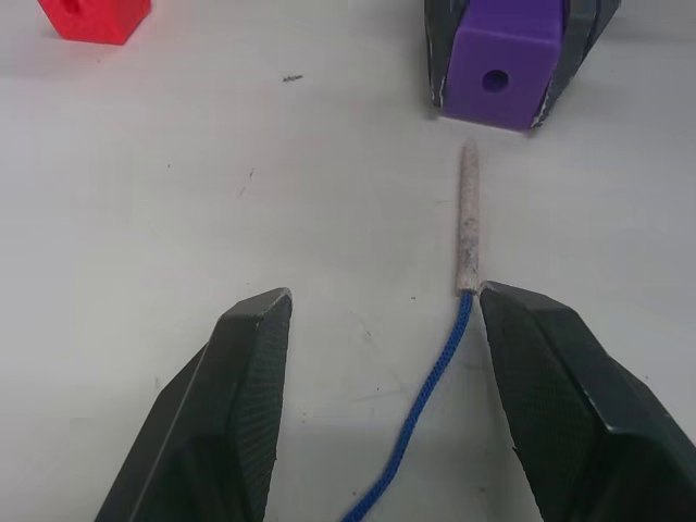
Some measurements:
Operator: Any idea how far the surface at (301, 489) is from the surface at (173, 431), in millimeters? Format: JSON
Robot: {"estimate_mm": 43}
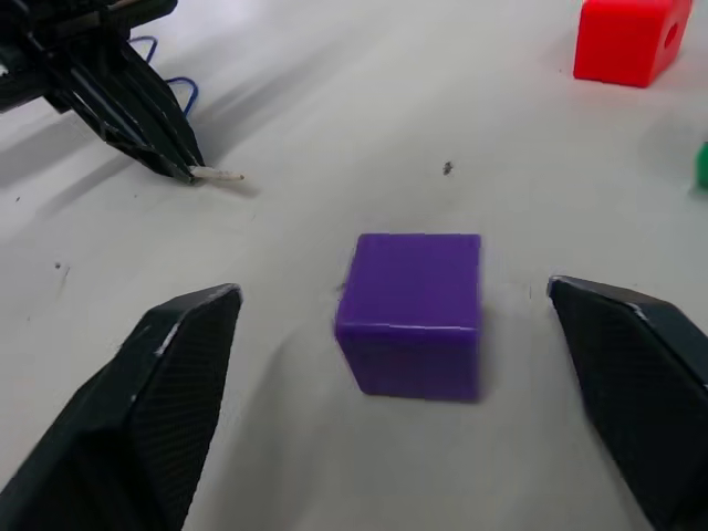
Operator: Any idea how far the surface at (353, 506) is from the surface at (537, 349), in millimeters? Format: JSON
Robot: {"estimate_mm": 56}
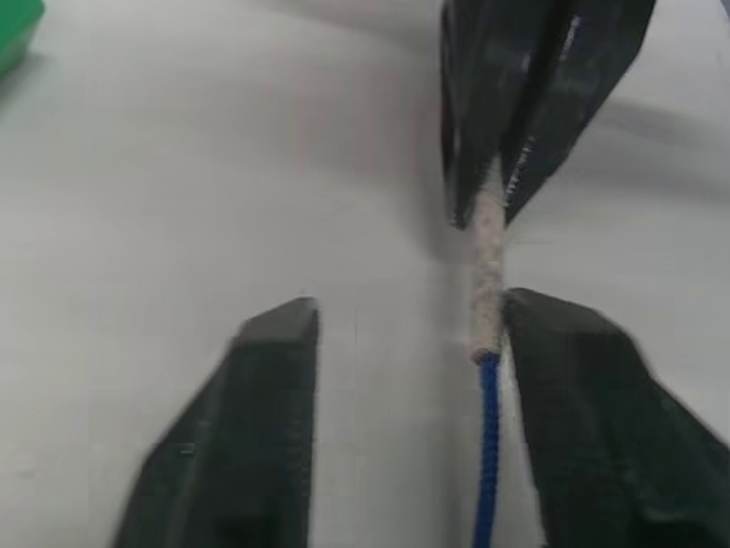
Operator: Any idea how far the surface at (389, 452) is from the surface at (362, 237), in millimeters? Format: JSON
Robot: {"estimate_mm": 44}
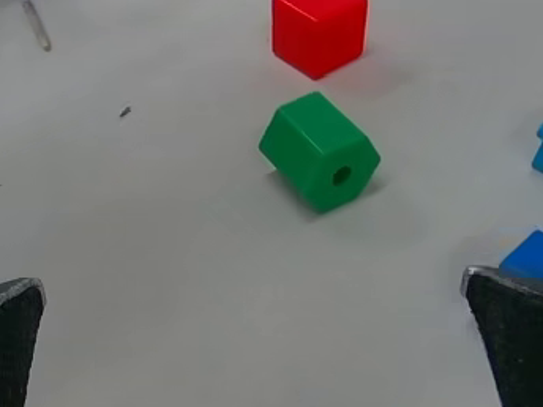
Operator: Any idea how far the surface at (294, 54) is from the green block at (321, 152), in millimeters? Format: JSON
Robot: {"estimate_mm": 94}
